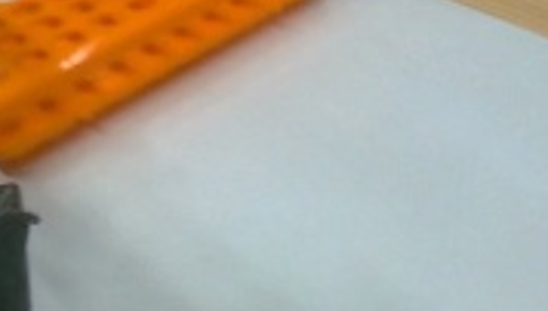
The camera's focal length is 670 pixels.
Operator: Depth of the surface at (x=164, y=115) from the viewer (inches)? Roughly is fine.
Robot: roughly 14 in
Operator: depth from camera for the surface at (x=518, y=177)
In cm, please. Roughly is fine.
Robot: roughly 31 cm
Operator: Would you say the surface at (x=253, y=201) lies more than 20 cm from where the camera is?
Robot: yes
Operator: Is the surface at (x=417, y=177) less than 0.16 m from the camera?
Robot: no
